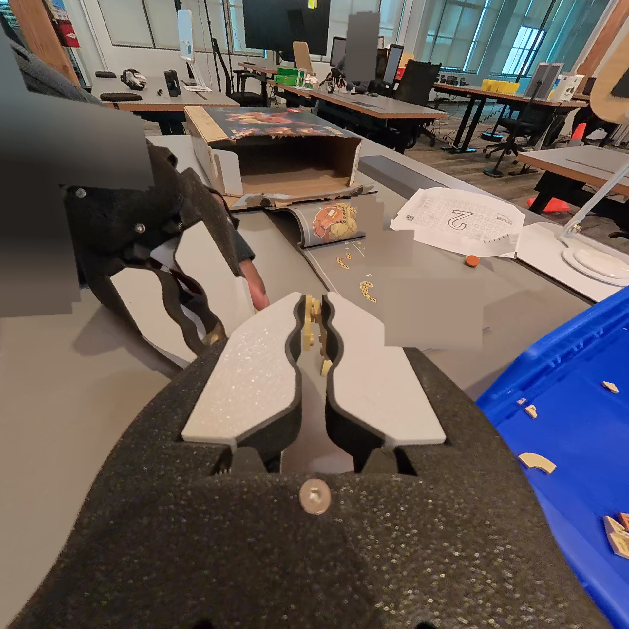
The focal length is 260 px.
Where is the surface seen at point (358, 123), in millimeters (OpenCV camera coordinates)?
(397, -1739, 2397)

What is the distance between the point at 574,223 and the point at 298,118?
20.18 inches

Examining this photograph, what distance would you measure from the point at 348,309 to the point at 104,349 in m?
0.21

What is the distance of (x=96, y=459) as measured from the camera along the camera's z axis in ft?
0.51

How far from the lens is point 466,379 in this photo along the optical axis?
0.701 feet

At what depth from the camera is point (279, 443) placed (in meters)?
0.07

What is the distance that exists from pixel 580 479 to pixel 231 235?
0.868 feet

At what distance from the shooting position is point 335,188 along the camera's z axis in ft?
1.57

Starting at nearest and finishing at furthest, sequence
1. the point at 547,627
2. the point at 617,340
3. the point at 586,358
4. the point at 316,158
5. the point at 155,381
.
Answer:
the point at 547,627
the point at 155,381
the point at 586,358
the point at 617,340
the point at 316,158

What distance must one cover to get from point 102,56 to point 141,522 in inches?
289.49

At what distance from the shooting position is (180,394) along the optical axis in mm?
73

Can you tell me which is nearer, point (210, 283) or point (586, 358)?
point (210, 283)

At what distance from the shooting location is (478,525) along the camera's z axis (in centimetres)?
4.6

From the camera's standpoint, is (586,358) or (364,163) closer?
(586,358)

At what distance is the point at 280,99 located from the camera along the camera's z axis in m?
4.15

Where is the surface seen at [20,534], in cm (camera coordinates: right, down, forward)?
(-14.6, 10.9, 13.1)

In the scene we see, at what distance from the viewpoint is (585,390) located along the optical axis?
21.1cm
